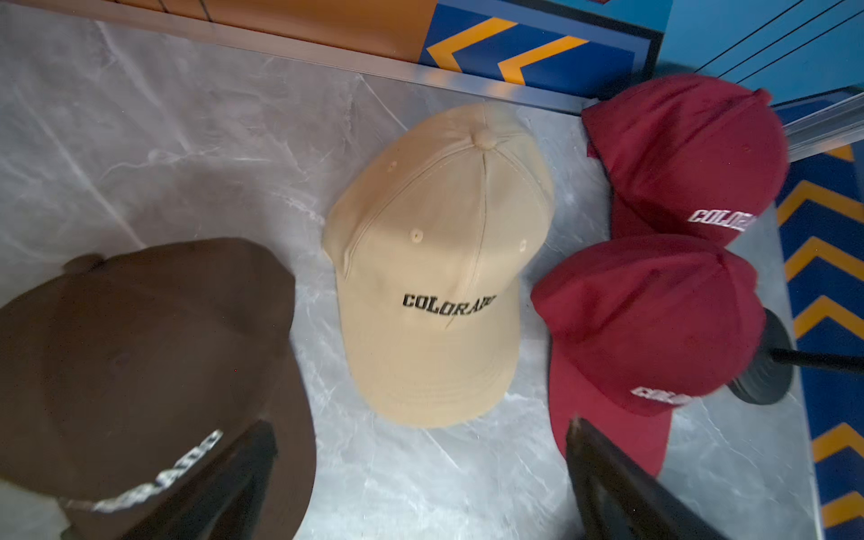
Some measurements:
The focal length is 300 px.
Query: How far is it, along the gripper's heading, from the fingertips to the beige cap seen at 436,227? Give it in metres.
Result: 0.123
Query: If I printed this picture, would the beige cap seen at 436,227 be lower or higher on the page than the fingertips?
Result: higher
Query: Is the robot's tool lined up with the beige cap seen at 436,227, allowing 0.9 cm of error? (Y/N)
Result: N
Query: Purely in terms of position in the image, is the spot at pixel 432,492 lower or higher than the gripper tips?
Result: lower
